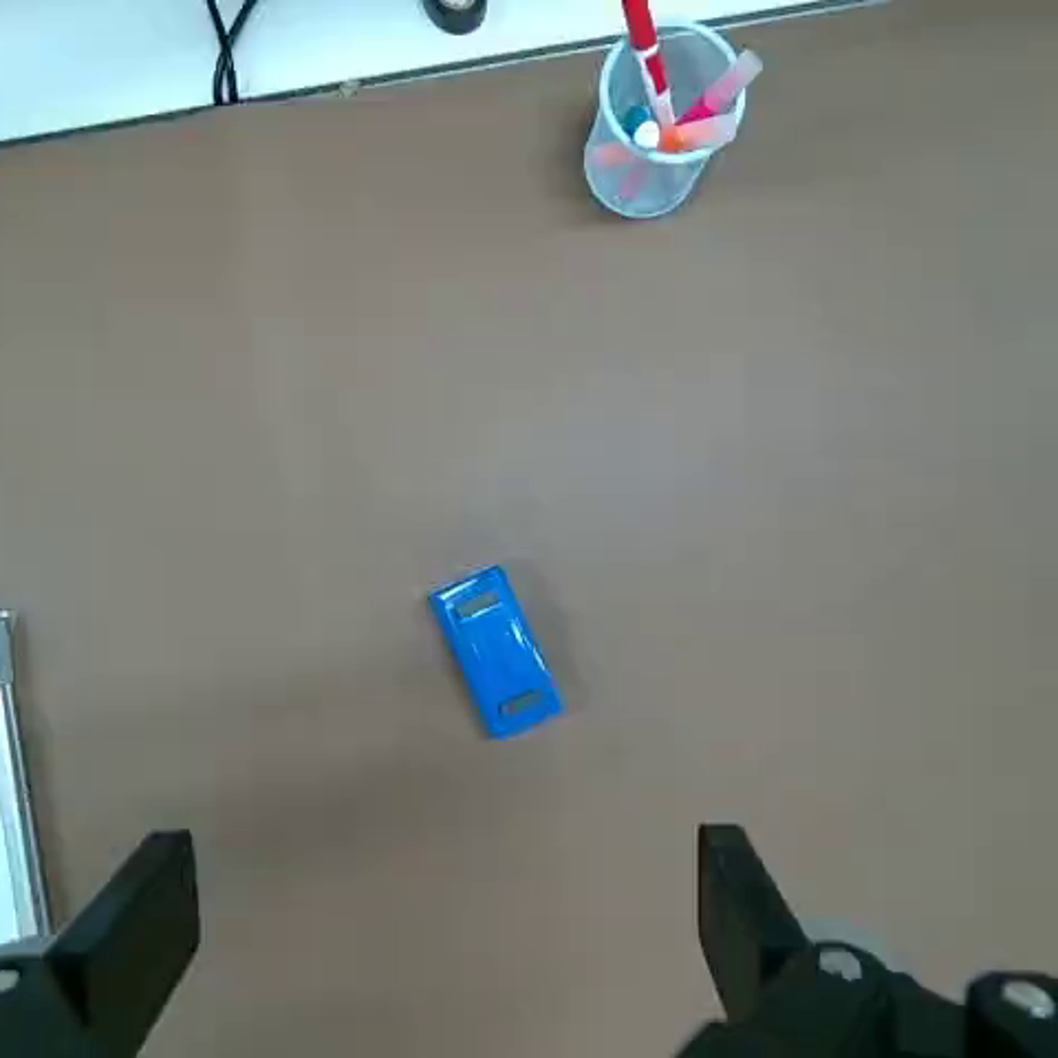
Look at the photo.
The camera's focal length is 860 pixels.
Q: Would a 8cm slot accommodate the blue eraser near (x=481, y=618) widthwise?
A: yes
